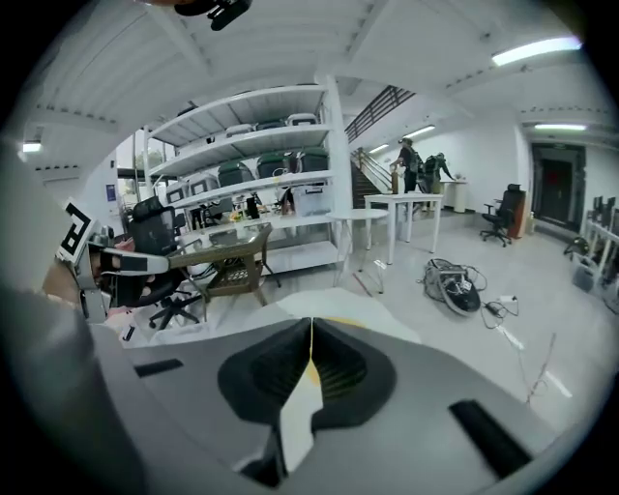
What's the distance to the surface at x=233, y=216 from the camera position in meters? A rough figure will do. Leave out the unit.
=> 1.07
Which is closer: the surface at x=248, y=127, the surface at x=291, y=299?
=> surface at x=291, y=299
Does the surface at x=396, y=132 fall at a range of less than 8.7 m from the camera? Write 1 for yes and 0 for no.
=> 1
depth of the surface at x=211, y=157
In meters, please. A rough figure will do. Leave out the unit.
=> 1.27
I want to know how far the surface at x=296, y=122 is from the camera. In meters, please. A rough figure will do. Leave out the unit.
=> 1.19
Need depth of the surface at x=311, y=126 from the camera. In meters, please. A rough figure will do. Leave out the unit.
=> 1.08
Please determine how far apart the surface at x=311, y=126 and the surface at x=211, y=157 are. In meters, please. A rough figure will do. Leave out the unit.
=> 1.14
